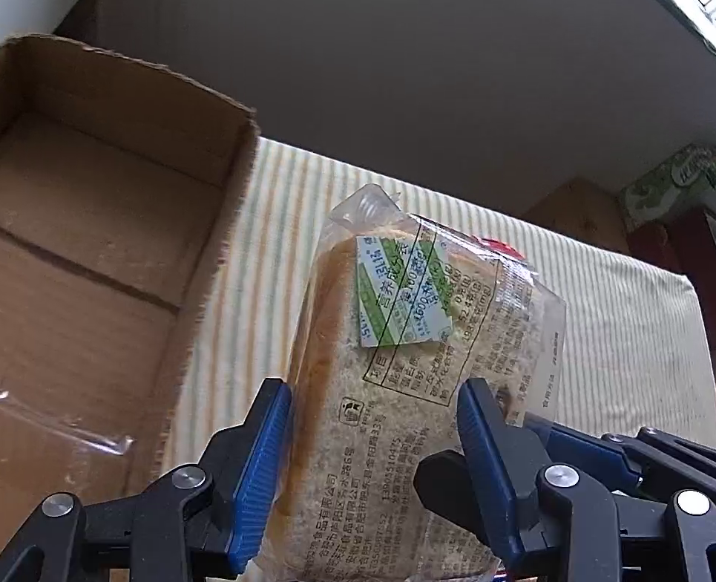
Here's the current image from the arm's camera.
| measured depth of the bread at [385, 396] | 0.118 meters |
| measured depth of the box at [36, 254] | 0.196 meters |
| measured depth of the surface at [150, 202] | 0.234 meters |
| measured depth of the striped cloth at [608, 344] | 0.364 meters |
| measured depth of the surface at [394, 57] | 0.637 meters |
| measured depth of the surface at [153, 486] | 0.075 meters |
